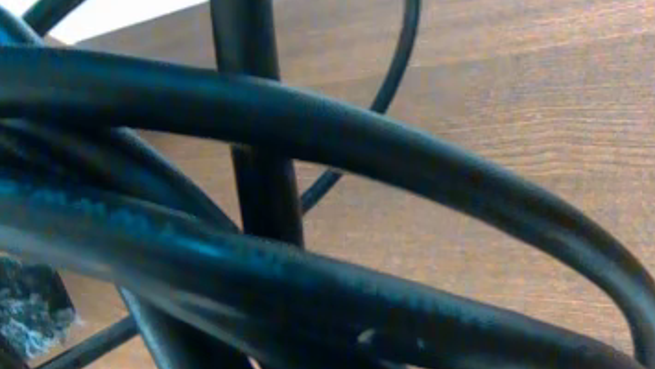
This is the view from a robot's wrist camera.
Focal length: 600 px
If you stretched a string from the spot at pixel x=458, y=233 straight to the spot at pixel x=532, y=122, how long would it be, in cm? 10.3 centimeters
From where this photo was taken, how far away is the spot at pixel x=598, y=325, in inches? 15.2 inches
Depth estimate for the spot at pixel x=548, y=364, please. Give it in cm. 6.4 centimeters
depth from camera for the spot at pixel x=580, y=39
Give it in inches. 18.4 inches
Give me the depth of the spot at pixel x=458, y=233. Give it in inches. 18.6 inches
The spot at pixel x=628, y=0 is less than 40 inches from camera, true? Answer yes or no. Yes
